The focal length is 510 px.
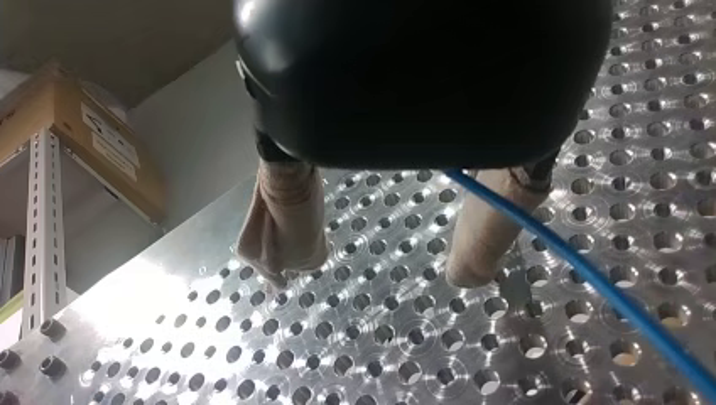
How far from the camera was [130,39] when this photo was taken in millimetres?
2059

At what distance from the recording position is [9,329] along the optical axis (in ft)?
2.530

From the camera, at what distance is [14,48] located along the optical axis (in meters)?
1.864

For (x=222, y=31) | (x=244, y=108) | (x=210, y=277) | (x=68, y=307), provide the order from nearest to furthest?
(x=210, y=277) < (x=68, y=307) < (x=244, y=108) < (x=222, y=31)

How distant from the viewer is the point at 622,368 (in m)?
0.160

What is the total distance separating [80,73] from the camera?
202.1cm

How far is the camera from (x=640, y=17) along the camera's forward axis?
257 millimetres

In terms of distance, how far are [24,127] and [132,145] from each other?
0.383 meters

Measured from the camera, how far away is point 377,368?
19.6 centimetres

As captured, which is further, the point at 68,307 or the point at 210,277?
the point at 68,307

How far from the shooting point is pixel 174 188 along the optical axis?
1656 millimetres

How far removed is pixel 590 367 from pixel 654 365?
1.8 centimetres

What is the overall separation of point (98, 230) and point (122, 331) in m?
1.266

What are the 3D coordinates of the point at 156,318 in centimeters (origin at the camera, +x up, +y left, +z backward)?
(-5.2, 10.8, -26.7)

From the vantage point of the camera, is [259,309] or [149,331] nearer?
[259,309]

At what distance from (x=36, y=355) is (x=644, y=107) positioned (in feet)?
1.104

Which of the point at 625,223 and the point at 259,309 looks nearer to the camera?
the point at 625,223

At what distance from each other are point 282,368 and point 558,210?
0.428 ft

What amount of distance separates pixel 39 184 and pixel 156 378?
0.948 meters

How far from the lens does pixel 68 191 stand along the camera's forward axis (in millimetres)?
1300

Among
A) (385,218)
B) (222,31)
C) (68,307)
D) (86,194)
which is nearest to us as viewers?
(385,218)

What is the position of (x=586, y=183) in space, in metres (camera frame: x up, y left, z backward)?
(0.014, -0.091, -0.209)

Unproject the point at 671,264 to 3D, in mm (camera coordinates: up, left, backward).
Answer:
(-15, -104, -174)
